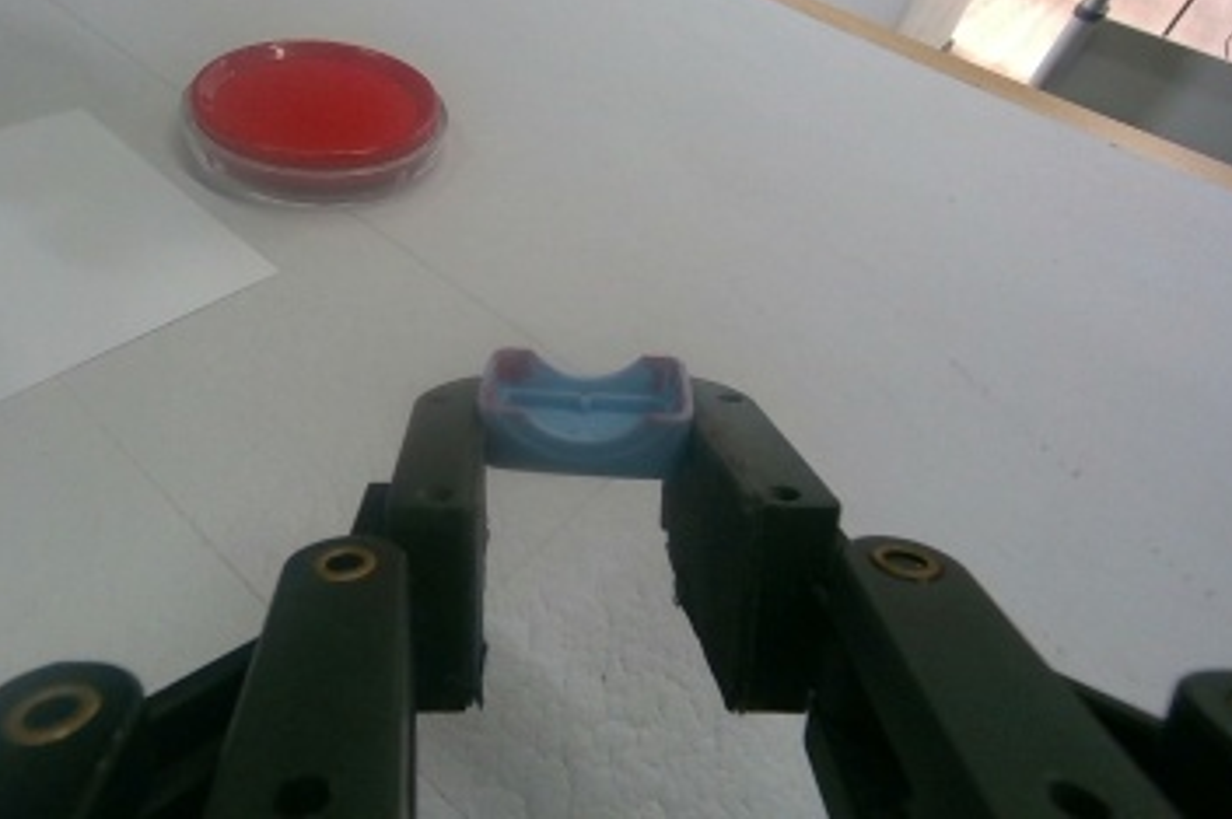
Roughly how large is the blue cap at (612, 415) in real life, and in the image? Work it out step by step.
Real span ~ 2.3 cm
Edges: (476, 406), (692, 421)
Span in pixels = sqrt((692 - 476)**2 + (421 - 406)**2) = 217 px
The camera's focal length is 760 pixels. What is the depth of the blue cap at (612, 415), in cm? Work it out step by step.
Distance = focal length * real span / span in pixels = 760 * 2.3 / 217 = 8.1 cm
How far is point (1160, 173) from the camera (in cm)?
31.7
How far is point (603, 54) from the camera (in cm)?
32.0
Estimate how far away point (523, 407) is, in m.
0.081
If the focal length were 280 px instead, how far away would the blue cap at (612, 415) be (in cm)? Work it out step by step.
Distance = focal length * real span / span in pixels = 280 * 2.3 / 217 = 3.0 cm
